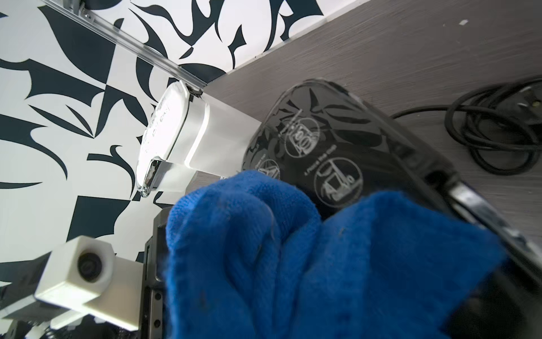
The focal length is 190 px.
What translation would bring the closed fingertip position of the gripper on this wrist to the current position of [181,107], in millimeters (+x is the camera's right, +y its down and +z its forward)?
(-116, -137, 181)

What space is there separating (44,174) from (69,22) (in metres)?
0.396

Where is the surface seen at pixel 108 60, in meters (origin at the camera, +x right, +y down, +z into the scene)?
(-0.475, -0.322, 0.591)

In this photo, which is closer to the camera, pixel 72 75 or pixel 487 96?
pixel 487 96

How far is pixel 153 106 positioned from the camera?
0.690 metres

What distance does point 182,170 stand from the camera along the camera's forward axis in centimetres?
33.3

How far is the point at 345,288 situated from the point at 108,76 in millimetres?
796

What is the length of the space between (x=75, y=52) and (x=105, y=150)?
10.36 inches

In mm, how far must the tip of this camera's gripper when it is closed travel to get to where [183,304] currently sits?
50

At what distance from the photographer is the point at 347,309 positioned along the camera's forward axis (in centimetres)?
6.0

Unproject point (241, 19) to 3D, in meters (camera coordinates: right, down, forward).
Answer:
(-0.050, -0.358, 0.481)

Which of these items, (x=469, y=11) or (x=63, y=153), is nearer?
(x=469, y=11)

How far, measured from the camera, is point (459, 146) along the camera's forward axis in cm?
23.4

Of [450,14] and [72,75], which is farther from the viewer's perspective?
[72,75]

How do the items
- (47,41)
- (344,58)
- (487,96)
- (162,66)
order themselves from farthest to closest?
(162,66) → (47,41) → (344,58) → (487,96)

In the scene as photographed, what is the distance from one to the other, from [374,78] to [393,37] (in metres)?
0.063

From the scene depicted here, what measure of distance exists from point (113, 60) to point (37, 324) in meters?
0.721

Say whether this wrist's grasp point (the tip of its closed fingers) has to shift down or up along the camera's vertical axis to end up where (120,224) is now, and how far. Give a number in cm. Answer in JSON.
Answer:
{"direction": "down", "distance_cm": 11.6}

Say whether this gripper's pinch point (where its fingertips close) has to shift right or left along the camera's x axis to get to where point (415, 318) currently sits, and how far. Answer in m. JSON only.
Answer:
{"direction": "right", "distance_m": 0.050}

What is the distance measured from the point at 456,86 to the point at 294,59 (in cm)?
30.9

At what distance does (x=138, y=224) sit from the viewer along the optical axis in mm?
672

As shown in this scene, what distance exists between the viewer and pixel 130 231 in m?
0.656

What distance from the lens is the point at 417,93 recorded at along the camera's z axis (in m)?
0.273

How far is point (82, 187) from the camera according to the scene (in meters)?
0.565

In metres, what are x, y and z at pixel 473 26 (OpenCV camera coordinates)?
(0.275, -0.174, 0.246)

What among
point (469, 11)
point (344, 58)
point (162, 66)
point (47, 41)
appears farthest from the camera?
point (162, 66)

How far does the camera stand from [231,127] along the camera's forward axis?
0.330 meters
